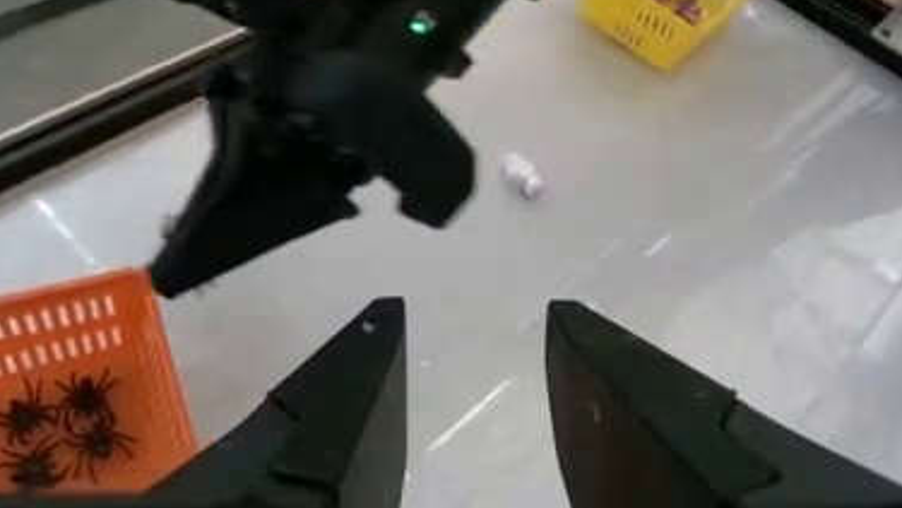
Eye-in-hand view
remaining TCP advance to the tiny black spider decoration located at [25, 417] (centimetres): 21.2
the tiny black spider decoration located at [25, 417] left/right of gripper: left
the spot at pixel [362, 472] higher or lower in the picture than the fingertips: lower
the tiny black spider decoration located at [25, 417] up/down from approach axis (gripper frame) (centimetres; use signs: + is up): -16.7
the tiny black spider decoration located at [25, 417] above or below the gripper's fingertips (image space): below
